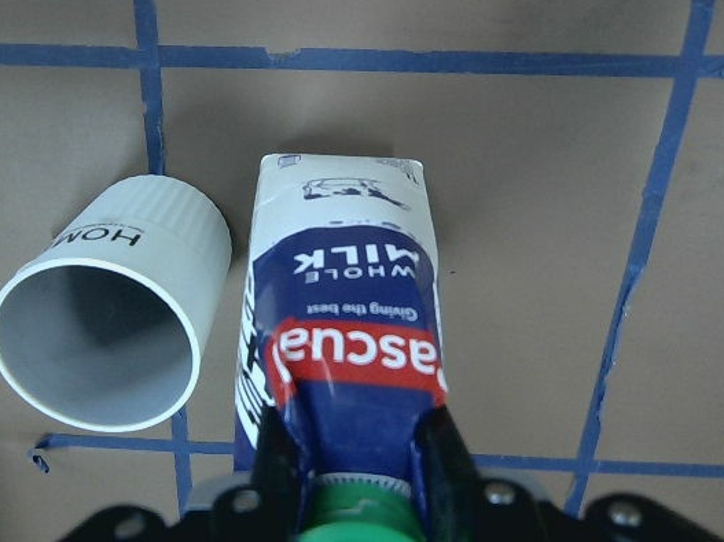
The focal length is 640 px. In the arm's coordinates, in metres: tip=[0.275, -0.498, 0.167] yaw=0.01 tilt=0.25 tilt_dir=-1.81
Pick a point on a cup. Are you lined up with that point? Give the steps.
Cup: pixel (94, 332)
Where the gripper would land: (353, 442)
Gap right in the picture ≈ -0.122 m
Gap up in the picture ≈ -0.048 m (measured parallel to the ground, though from here the point appears above the landing spot)
Picture right, in the arm's axes = (cos(yaw), sin(yaw)) = (cos(0.01), sin(0.01)) = (1.000, 0.010)
Picture up, in the arm's axes = (-sin(yaw), cos(yaw)) = (-0.010, 1.000)
Move = gap right × picture right + gap up × picture up = -0.122 × (1.000, 0.010) + (-0.048) × (-0.010, 1.000) = (-0.122, -0.049) m
Target = tip + move = (0.275, -0.498) + (-0.122, -0.049) = (0.153, -0.547) m
Distance to move = √((-0.122)² + (-0.049)²) = 0.131 m
Lined up (within 0.02 m)? 0.131 ≥ 0.02, so no
